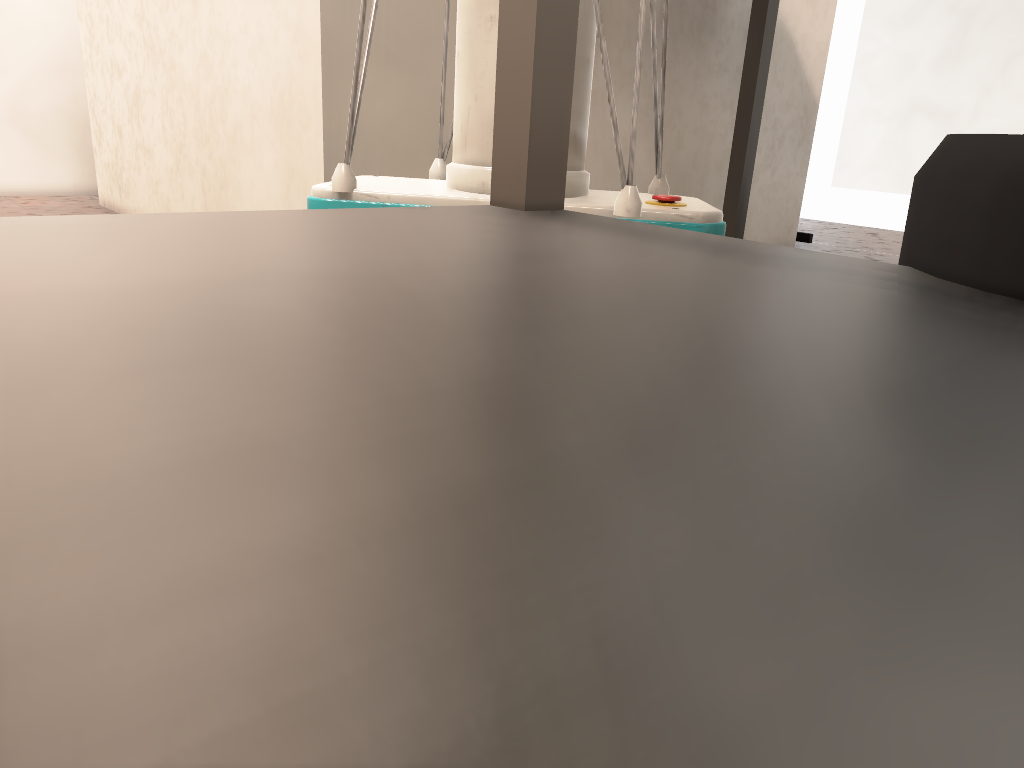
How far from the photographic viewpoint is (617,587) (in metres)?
0.09

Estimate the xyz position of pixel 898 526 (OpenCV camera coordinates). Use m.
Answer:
(0.056, 0.021, 0.109)

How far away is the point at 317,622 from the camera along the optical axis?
0.265 feet

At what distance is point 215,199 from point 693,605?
70.18 inches

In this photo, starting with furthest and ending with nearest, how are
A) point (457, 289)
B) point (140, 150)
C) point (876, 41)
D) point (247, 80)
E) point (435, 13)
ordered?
point (876, 41) → point (140, 150) → point (247, 80) → point (435, 13) → point (457, 289)

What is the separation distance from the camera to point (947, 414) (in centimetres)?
15.7

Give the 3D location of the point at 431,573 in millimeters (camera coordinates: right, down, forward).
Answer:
(-10, 23, 91)

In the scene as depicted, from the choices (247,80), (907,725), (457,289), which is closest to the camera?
(907,725)

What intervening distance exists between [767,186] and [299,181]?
1.39 metres

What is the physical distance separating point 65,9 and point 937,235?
2.97 meters

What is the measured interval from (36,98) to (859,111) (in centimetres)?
564.2

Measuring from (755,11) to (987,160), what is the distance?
5.584 ft

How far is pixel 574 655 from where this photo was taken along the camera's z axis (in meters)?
0.08

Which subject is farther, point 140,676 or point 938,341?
point 938,341

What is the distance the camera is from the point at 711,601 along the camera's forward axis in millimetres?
88

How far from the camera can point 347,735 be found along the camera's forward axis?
66mm

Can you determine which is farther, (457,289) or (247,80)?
(247,80)

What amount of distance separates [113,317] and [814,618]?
17.7 cm

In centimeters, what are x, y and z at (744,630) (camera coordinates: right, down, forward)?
(2.6, 2.7, 8.4)

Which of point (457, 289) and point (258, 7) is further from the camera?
point (258, 7)

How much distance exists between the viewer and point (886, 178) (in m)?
5.87

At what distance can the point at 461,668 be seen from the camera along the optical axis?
0.07 metres

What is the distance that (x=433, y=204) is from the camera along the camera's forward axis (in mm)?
820
